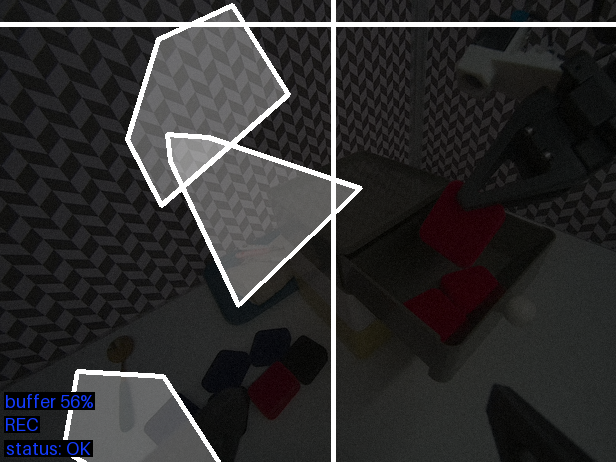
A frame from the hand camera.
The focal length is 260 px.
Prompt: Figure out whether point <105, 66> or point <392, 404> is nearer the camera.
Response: Point <392, 404>

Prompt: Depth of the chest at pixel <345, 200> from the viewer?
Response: 36.0 centimetres

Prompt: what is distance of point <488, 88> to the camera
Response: 21.5 centimetres

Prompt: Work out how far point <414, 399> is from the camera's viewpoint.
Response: 32.9 centimetres

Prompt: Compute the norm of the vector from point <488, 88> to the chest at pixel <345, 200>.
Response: 19.8 centimetres

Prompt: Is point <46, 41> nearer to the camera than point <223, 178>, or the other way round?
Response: Point <46, 41>

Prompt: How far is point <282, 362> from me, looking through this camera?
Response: 40.9 centimetres

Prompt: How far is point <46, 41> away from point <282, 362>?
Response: 51.2 centimetres

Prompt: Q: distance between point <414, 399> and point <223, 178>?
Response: 51.7 centimetres

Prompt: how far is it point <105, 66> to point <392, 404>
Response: 61.2 centimetres

